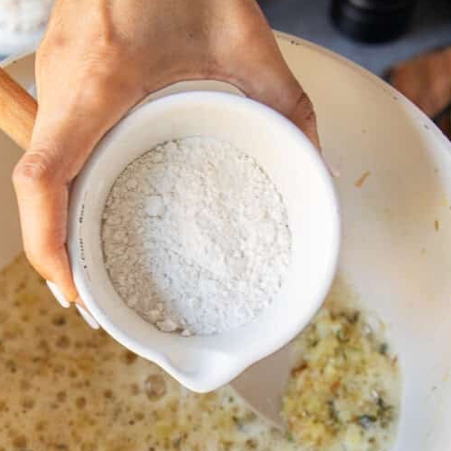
<question>Camera-to-white measuring cup located at (287, 179) range? No need to be exact.</question>
<answer>592 millimetres.</answer>
<question>Camera-to-point at (33, 410) range? No need to be exact.</question>
<answer>693 millimetres.</answer>
<question>Camera-to-point at (405, 123) range? No need to be exact.</question>
<answer>673 millimetres.</answer>
<question>Camera-to-point at (291, 170) range? No need to be exact.</question>
<answer>586 millimetres.</answer>
<question>Camera-to-point at (64, 22) range? No need to be exact.</question>
<answer>569 millimetres.</answer>
<question>Distance from the white measuring cup located at (287, 179) to the point at (33, 410)? No need to be exact.</question>
<answer>193 millimetres.</answer>
<question>Measure how far the point at (405, 123) and the point at (291, 170) are from each other. No need to be exact.</question>
<answer>113 millimetres.</answer>
